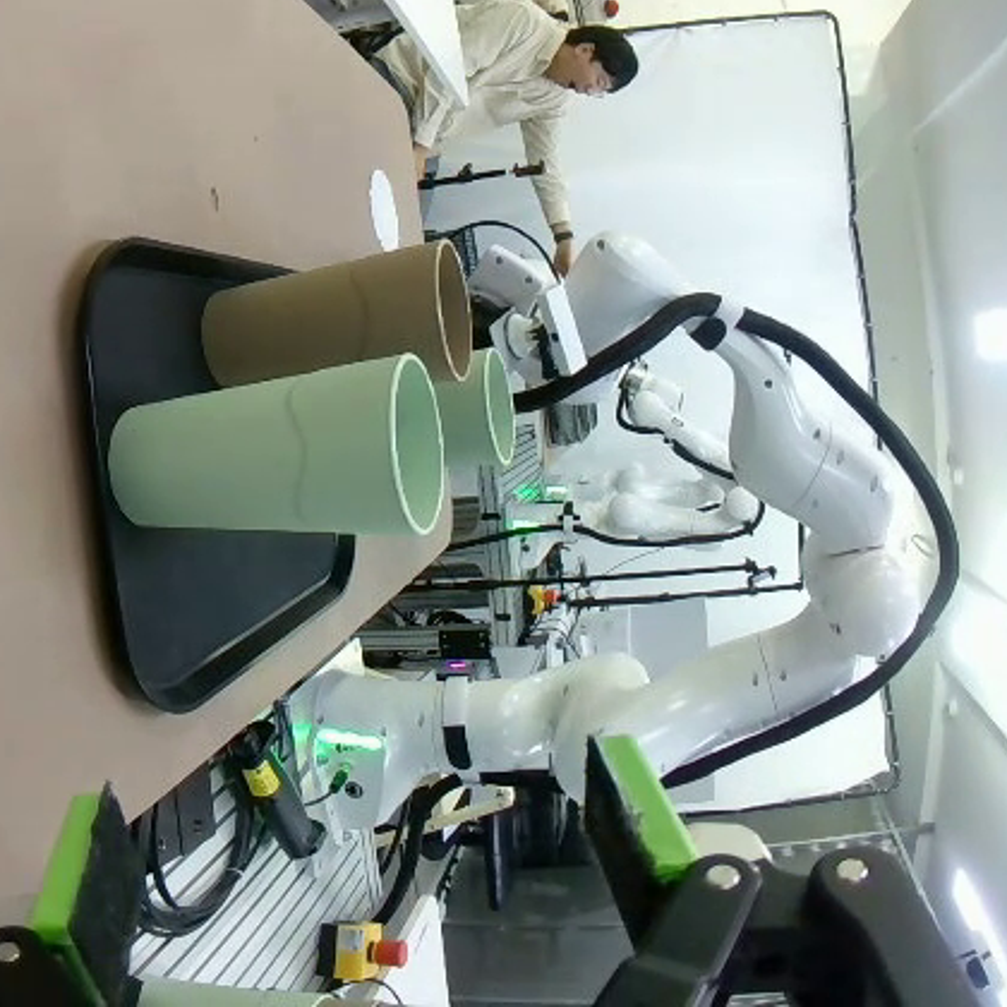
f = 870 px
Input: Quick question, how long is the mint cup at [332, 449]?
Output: 17.2 cm.
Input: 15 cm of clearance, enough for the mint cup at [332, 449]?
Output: Yes.
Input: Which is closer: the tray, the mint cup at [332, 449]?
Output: The mint cup.
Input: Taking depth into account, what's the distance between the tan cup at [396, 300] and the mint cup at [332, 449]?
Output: 13.4 cm.
